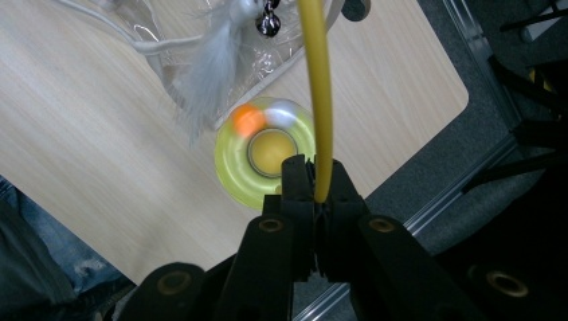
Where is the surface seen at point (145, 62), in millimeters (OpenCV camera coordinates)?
(-181, -128, 381)

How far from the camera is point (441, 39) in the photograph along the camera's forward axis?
115.4cm

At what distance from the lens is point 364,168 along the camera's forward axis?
1.563 ft

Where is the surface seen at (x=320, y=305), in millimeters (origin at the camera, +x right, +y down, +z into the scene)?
(155, 619, 1241)

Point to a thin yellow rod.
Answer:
(316, 81)

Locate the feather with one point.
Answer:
(215,63)

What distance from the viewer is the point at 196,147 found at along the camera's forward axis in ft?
1.353

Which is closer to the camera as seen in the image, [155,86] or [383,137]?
[155,86]

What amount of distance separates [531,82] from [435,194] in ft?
1.867

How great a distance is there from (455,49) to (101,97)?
1.284 m

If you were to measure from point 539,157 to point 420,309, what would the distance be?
4.855ft

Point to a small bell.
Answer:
[269, 23]

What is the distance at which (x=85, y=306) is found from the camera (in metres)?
0.446

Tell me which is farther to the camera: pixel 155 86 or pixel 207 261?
pixel 207 261

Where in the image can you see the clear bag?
(134, 20)

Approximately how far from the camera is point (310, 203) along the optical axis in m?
0.082

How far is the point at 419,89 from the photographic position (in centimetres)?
47.2

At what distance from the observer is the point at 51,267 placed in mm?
414

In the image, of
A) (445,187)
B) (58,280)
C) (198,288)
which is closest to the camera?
(198,288)

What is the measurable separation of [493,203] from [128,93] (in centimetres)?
156.3

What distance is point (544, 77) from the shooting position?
1.218m
